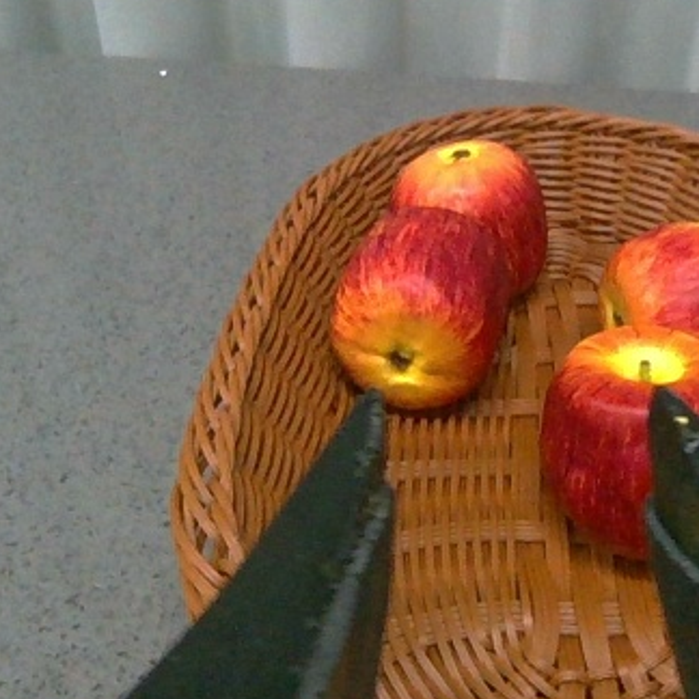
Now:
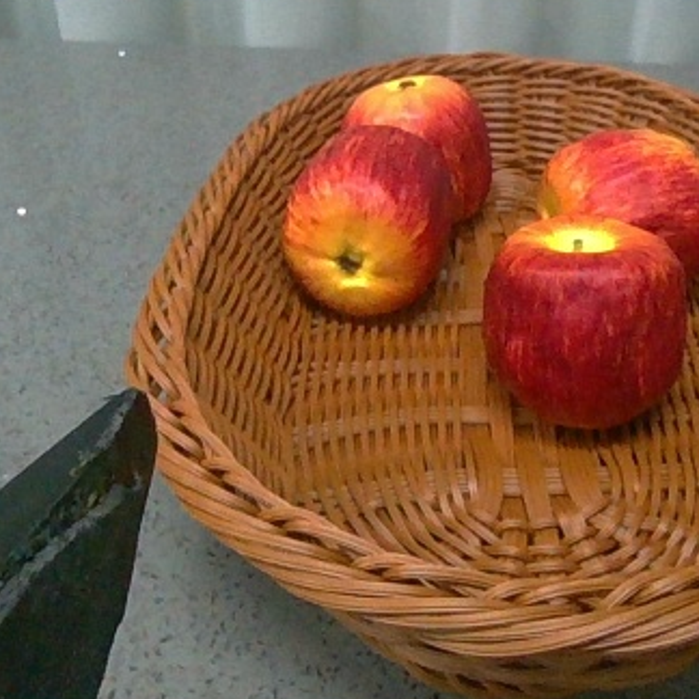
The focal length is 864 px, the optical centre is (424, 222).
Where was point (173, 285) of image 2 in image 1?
[219, 401]
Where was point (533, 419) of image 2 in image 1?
[590, 540]
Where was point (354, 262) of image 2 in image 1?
[405, 358]
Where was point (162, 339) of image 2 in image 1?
[208, 470]
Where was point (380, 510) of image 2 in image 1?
[431, 648]
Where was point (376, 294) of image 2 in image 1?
[428, 391]
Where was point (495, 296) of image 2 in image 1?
[556, 421]
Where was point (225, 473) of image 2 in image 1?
hidden
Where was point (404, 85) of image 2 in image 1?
[458, 154]
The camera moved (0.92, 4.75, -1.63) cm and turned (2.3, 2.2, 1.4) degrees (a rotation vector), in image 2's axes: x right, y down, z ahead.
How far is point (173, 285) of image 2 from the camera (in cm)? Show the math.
In image 1: (219, 401)
Lens distortion: small
Corrected for the turn = (219, 401) rotated by (-2.3, -2.2, -1.4) degrees = (186, 445)
Parallax in y = 445 - 285 = 160 px
Pixels from centre = 445 - 222 = 223 px
Depth = (focal length * move down - pixels from centre * move ahead) / parallax = (864 * 4.75 - 223 * (-1.63)) / 160 = (4104 - (-363.49)) / 160 = 4467.49 / 160 = 27.9 cm
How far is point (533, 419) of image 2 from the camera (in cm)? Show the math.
In image 1: (590, 540)
Lens distortion: small
Corrected for the turn = (590, 540) rotated by (-2.3, -2.2, -1.4) degrees = (566, 574)
Parallax in y = 574 - 419 = 155 px
Pixels from centre = 574 - 222 = 352 px
Depth = (focal length * move down - pixels from centre * move ahead) / parallax = (864 * 4.75 - 352 * (-1.63)) / 155 = (4104 - (-573.76)) / 155 = 4677.76 / 155 = 30.2 cm
